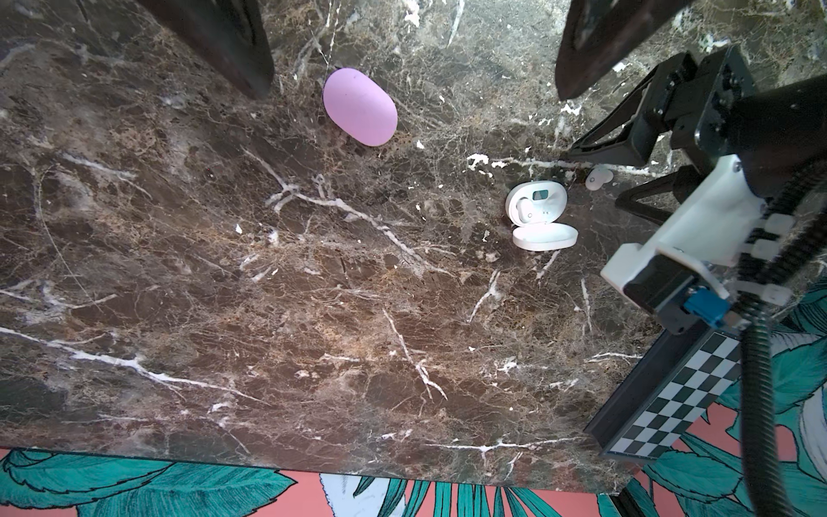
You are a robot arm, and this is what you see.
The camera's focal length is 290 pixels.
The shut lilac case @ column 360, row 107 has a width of 4.1 cm.
